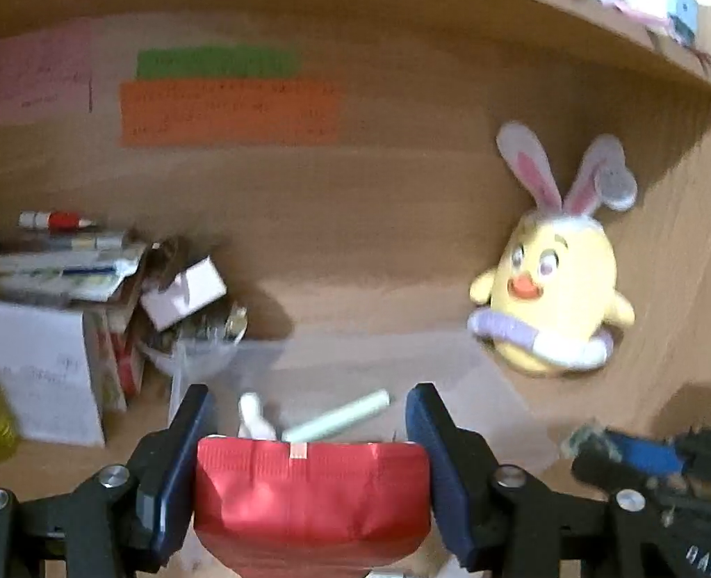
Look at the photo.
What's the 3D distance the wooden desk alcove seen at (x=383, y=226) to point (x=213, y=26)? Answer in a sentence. From the wooden desk alcove seen at (x=383, y=226) to point (x=213, y=26) it is 27cm.
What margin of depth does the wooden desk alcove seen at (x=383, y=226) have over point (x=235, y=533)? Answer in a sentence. The extra depth of the wooden desk alcove seen at (x=383, y=226) over point (x=235, y=533) is 38cm.
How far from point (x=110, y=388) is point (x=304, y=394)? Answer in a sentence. A straight line from point (x=304, y=394) to point (x=110, y=388) would be 18cm long.
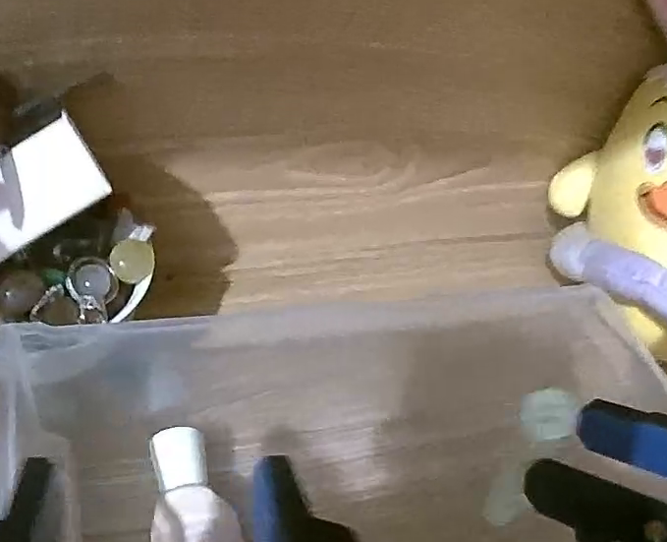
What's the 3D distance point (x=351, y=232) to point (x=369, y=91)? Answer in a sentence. From point (x=351, y=232) to point (x=369, y=91) it is 9cm.
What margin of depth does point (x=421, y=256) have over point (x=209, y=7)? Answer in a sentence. The extra depth of point (x=421, y=256) over point (x=209, y=7) is 15cm.
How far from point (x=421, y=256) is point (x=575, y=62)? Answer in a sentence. A straight line from point (x=575, y=62) to point (x=421, y=256) would be 17cm long.
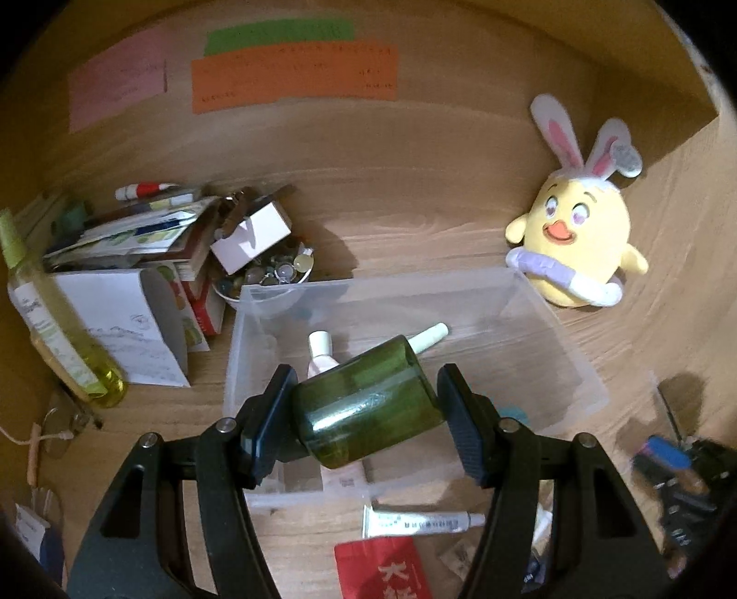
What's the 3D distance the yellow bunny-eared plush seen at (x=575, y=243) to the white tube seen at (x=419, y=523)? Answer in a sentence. From the yellow bunny-eared plush seen at (x=575, y=243) to the white tube seen at (x=419, y=523) it is 31cm.
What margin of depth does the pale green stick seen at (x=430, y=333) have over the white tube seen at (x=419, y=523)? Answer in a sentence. The extra depth of the pale green stick seen at (x=430, y=333) over the white tube seen at (x=419, y=523) is 12cm.
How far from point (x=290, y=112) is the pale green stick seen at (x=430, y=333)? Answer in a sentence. A straight line from the pale green stick seen at (x=430, y=333) to point (x=290, y=112) would be 26cm long.
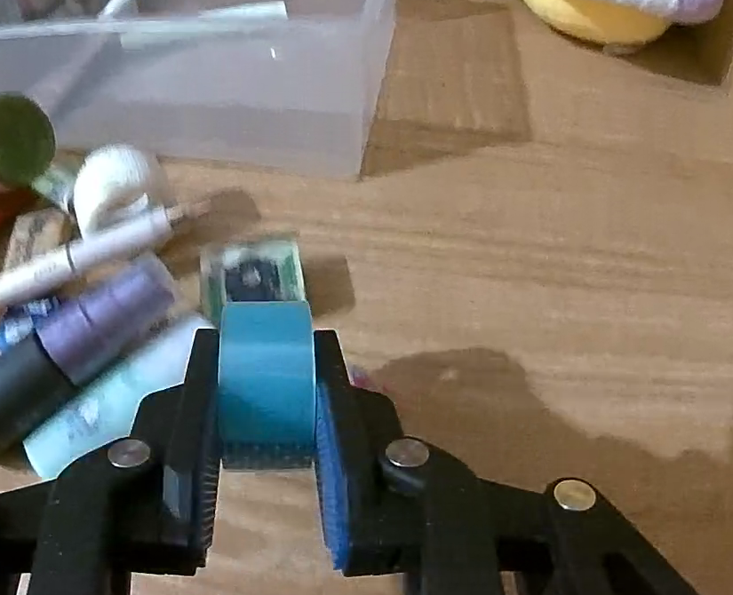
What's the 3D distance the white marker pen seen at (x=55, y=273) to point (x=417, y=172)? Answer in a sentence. From the white marker pen seen at (x=55, y=273) to point (x=417, y=172) it is 15cm.
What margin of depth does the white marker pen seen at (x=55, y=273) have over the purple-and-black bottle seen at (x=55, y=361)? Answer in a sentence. The extra depth of the white marker pen seen at (x=55, y=273) over the purple-and-black bottle seen at (x=55, y=361) is 3cm.
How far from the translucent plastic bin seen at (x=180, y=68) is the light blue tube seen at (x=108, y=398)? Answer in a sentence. A straight line from the light blue tube seen at (x=108, y=398) to the translucent plastic bin seen at (x=180, y=68) would be 13cm long.
